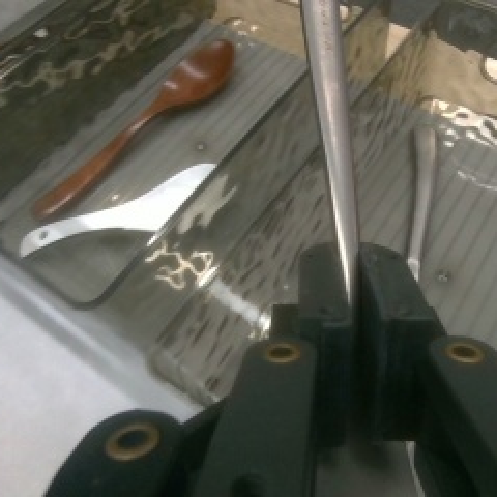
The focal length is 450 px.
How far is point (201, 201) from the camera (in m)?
0.207
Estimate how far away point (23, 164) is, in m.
0.297
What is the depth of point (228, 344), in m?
0.226
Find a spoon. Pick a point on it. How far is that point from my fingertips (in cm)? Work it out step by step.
Where the fingertips would meet: pixel (343, 275), depth ≈ 11.2 cm
Spoon: pixel (197, 79), depth ≈ 31.6 cm
Forward = object depth - fingertip depth = 31.6 - 11.2 = 20.4 cm
Right of the fingertips ≈ -8.6 cm
Down from the fingertips ≈ -12.5 cm
Straight-line distance = √(forward² + right² + down²) = √(20.4² + (-8.6)² + (-12.5)²) = 25.4 cm
